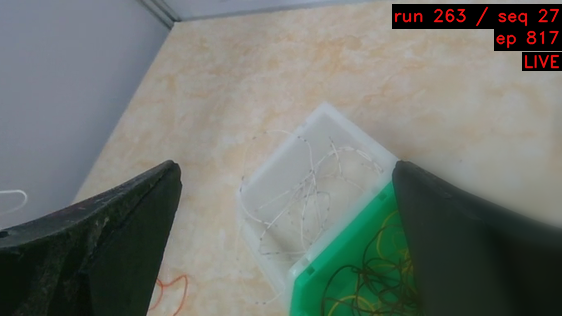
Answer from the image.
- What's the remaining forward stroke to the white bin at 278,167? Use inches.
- The white bin at 278,167 is 5.2 inches ahead.
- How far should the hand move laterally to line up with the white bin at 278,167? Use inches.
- It's 0.7 inches left.
